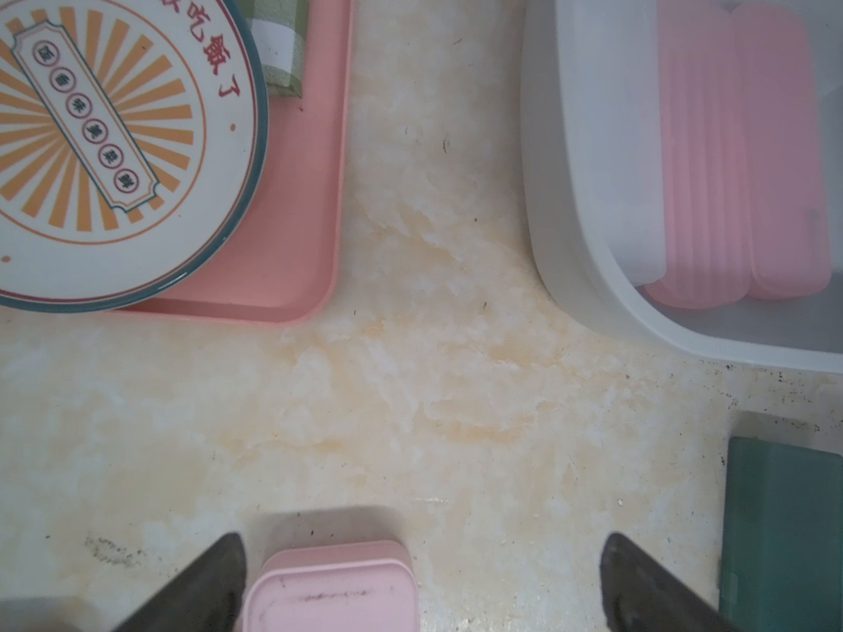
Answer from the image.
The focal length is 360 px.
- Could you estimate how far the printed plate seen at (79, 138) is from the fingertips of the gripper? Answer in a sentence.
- From the end effector fingertips to the printed plate it is 10.1 inches.
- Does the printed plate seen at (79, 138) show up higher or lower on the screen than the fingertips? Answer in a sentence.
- In the 2D image, the printed plate seen at (79, 138) appears higher than the fingertips.
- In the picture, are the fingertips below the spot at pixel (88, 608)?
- No.
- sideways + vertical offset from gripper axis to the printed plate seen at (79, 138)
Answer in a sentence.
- To center the printed plate seen at (79, 138) on the tool axis, the gripper moves 7.1 inches left and 3.6 inches up.
